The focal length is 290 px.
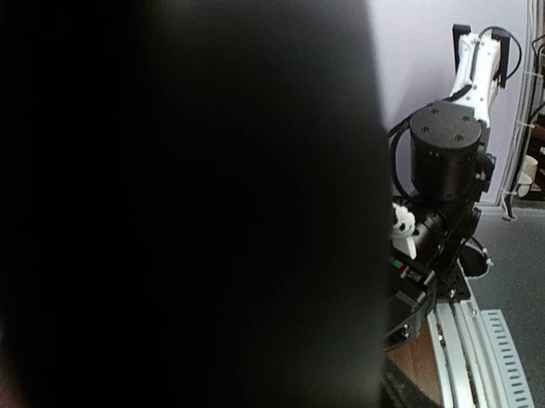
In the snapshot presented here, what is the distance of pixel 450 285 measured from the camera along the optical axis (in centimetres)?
38.6

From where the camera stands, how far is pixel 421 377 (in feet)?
0.914

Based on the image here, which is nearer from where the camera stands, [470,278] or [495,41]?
[495,41]

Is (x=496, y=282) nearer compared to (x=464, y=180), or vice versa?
(x=464, y=180)

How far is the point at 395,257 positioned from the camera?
20.5 cm

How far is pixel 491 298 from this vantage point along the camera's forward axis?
0.353 meters

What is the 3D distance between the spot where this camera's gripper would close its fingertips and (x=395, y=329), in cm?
12.6

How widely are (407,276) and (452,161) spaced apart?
0.299 ft

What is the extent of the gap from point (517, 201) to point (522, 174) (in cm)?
8.0

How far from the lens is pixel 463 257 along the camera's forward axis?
0.443 metres

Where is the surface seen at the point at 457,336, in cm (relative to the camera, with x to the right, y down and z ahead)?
(24.4, 17.0, 31.7)

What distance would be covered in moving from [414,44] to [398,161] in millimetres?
257

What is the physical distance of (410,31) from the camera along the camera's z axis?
1.446 feet

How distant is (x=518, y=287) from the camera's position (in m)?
0.358

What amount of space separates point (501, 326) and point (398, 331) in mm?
274

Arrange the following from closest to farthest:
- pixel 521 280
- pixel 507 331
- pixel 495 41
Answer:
pixel 495 41 < pixel 507 331 < pixel 521 280

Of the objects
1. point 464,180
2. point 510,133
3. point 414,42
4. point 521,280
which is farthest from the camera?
point 510,133

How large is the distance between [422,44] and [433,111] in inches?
15.19

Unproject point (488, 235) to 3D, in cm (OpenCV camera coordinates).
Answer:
(43.0, 4.6, 48.3)

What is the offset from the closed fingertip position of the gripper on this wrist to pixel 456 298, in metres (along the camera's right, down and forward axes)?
(0.266, 0.077, 0.270)

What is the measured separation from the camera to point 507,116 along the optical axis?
18.32 inches

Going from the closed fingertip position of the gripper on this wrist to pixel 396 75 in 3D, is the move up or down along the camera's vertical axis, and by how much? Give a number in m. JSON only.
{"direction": "up", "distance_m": 0.327}

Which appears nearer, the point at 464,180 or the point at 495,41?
the point at 464,180

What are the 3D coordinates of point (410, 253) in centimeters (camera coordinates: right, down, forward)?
(10.0, 3.1, 20.2)

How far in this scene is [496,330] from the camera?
0.305 meters

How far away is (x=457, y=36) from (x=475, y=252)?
1.231 ft
